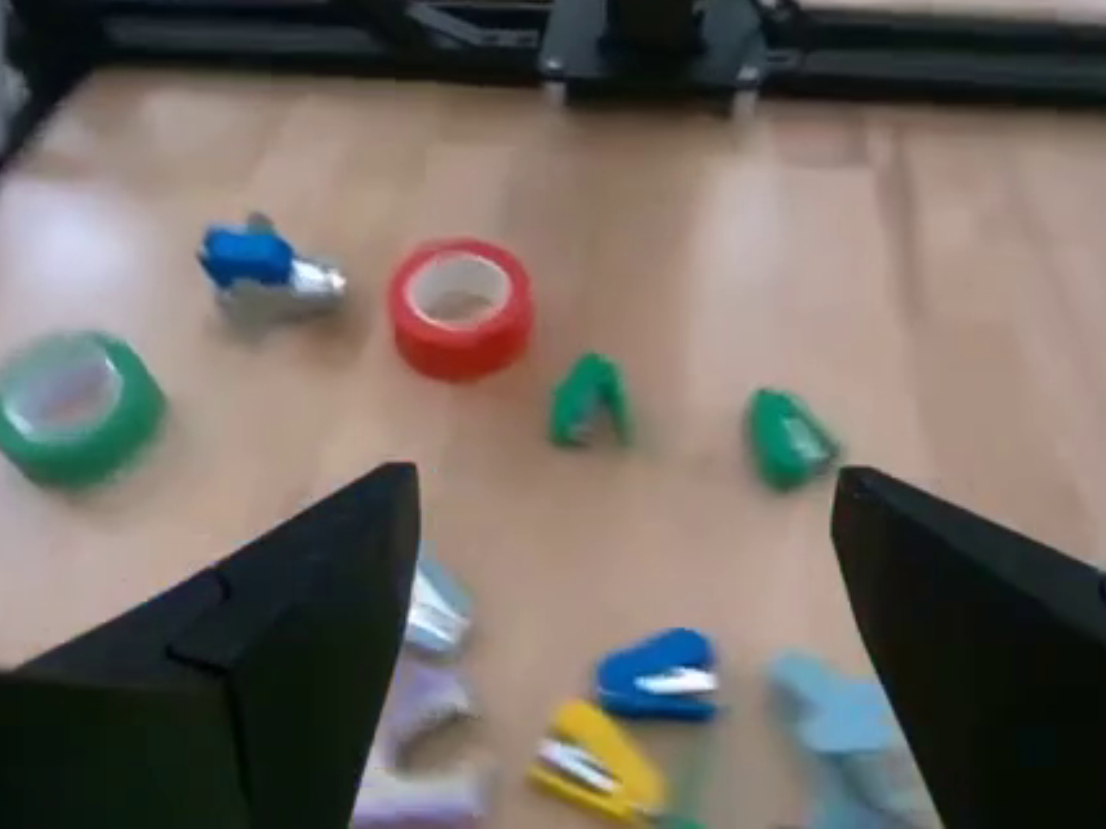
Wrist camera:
breadth of the claw-shaped stapler remover at (655,675):
2.4cm.
the orange tape roll at (461,287) width estimate:
5.8cm.
more distant: the orange tape roll at (461,287) or the claw-shaped stapler remover at (655,675):
The orange tape roll.
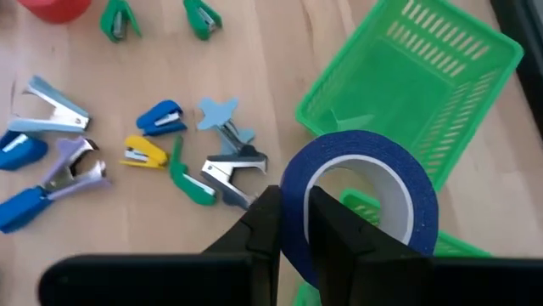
breadth of the blue stapler at (159,122):
2.6cm.
the yellow stapler at (146,155) width estimate:
2.1cm.
more distant: the blue tape roll at (361,151) or the yellow stapler at (146,155):
The yellow stapler.
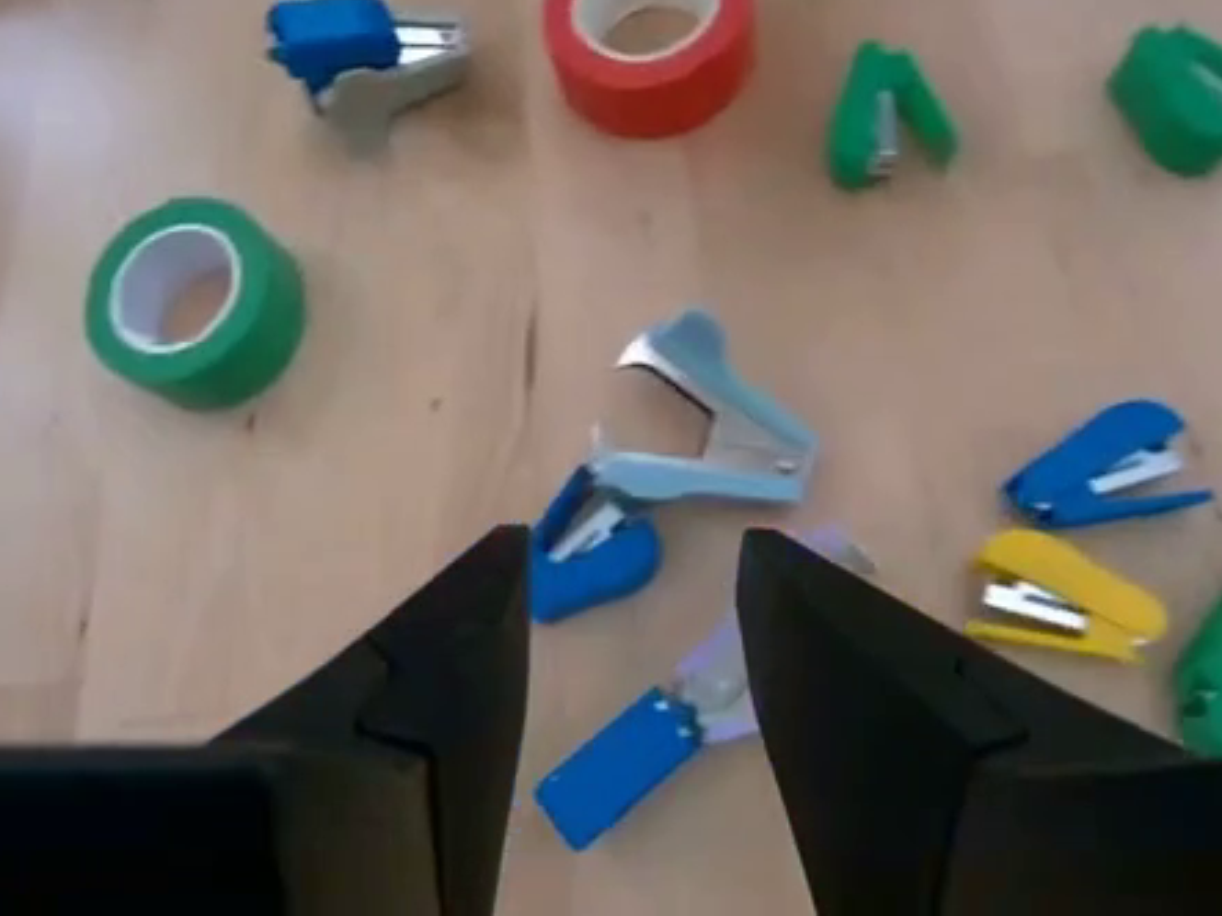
breadth of the green tape roll at (194,241):
6.5cm.
